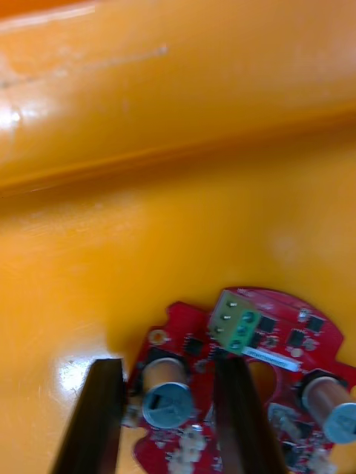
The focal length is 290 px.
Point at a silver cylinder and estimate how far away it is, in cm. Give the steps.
Pixel: (167, 397)
Edge pixels: (144, 393), (190, 393)
Apparent span = 190 - 144 = 46 px
Real span: about 1.4 cm
Distance from the camera = focal length * real span / apparent span = 290 * 1.4 / 46 = 8.8 cm
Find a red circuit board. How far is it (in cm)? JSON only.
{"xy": [155, 453], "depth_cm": 11.0}
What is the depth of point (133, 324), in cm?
10.9
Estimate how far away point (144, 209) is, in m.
0.098
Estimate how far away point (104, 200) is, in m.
0.097
